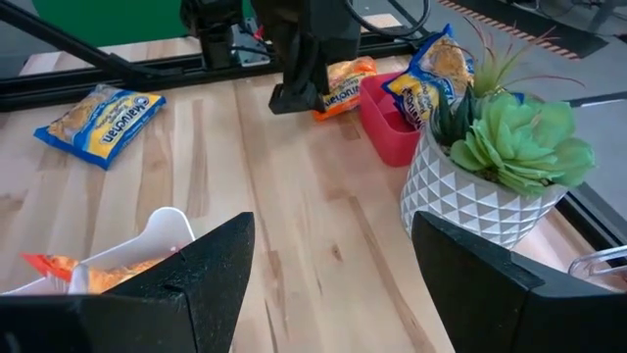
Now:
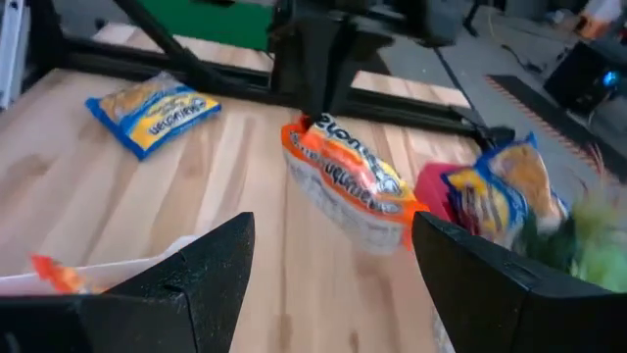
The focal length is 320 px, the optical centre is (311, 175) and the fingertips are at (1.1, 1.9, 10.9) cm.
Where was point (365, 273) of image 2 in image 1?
[333, 195]
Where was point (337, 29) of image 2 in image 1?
out of view
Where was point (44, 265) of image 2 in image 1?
[40, 260]
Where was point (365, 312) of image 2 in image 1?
[339, 225]
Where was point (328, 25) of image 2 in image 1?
out of view
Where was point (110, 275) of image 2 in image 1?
[106, 260]
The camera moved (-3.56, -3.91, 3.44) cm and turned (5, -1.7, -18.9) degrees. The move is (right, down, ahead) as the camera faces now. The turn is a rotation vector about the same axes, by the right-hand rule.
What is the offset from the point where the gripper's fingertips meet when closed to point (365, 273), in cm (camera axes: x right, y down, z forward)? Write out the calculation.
Match in image 1: (333, 195)
Lens distortion: small
Without the rotation = (333, 195) rotated by (-5, 1.7, 18.9) degrees = (330, 231)
Parallax in y = 231 - 273 = -42 px
Pixels from centre = 231 - 175 = 56 px
Depth = (focal length · move down - pixels from centre · move ahead) / parallax = (320 · (-3.91) - 56 · 3.44) / (-42) = (-1251.2 - 192.64) / (-42) = -1443.84 / (-42) = 34.4 cm
Right of the camera = (x - centre x) · depth / focal length = (365 - 311) · 34.4 / 320 = 5.8 cm
Down from the camera = (y - centre y) · depth / focal length = (273 - 175) · 34.4 / 320 = 10.5 cm
From the fingertips = (right, down, depth) - fingertips = (5.8, 10.5, 34.4) - (1.1, 1.9, 10.9) = (4.7, 8.6, 23.5) cm
Would the fingertips close on that exact spot? no
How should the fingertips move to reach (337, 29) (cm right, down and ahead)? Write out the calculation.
Match in image 1: out of view, so can't triangulate
Depth ≈ 19.3 cm
Right of the camera = (x - centre x) · depth / focal length = (337 - 311) · 19.3 / 320 = 1.6 cm
Down from the camera = (y - centre y) · depth / focal length = (29 - 175) · 19.3 / 320 = -8.8 cm
From the fingertips = (right, down, depth) - fingertips = (1.6, -8.8, 19.3) - (1.1, 1.9, 10.9) = (0.5, -10.7, 8.4) cm
Would the fingertips close on that exact spot? no
